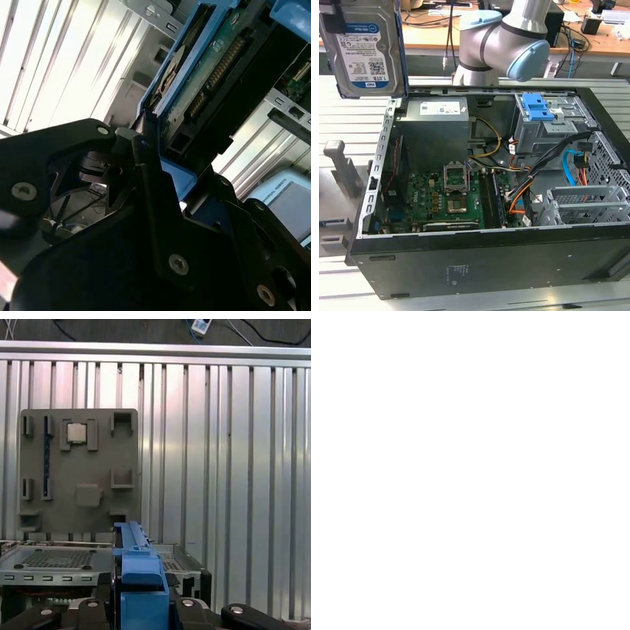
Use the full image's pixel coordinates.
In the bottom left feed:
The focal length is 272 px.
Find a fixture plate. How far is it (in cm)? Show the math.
Location: (78, 462)
Opposite edges: (18, 472), (141, 472)
Apparent size = 141 − 18 = 123 px
Physical size ≈ 21.5 cm
Depth = focal length × physical size / apparent size = 272 × 21.5 / 123 = 47.5 cm
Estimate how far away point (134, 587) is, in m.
0.125
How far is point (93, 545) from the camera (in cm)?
45.9
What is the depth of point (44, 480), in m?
0.452
